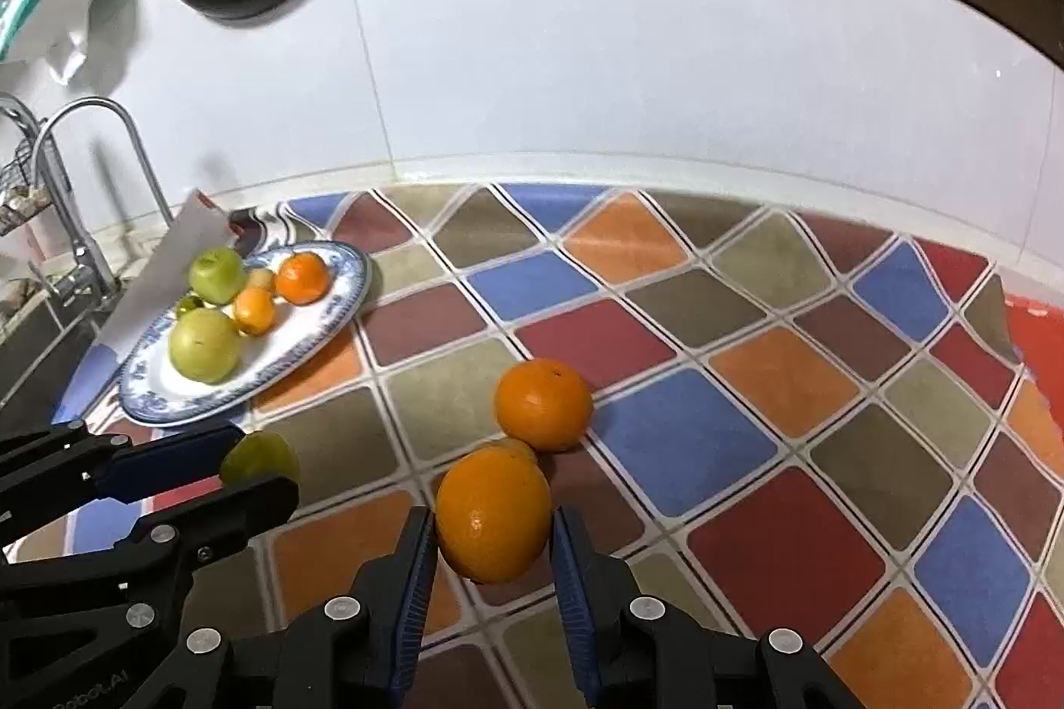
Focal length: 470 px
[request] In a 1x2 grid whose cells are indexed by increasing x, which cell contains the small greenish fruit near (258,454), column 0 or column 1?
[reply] column 0
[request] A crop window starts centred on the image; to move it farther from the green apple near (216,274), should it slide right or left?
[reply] right
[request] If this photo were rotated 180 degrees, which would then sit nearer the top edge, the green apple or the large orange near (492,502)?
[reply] the large orange
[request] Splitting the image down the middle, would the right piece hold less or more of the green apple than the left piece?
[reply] less
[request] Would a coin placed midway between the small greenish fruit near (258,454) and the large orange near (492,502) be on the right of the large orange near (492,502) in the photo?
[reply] no
